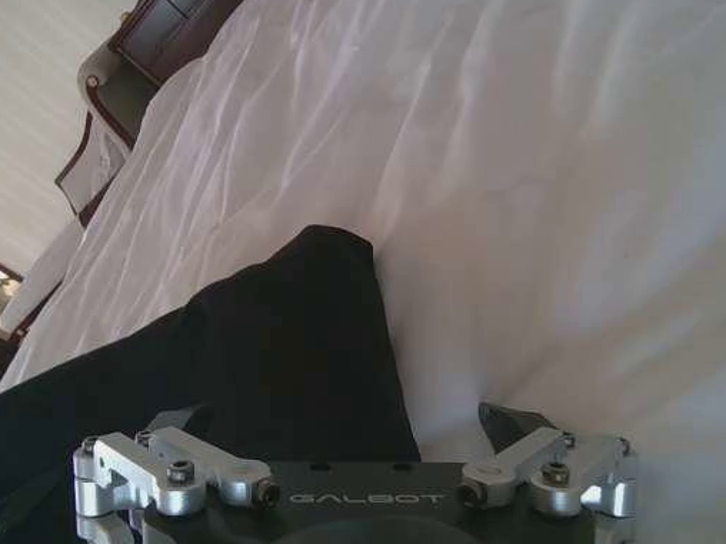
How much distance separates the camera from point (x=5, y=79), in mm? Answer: 3290 millimeters.
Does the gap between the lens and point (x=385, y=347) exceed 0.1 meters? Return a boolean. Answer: True
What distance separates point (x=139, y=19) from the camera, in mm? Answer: 2773 millimeters.
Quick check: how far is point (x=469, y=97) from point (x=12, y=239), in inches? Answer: 174.0 inches.
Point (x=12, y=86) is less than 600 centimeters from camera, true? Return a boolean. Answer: True
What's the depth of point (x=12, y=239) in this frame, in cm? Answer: 389.7 centimeters.
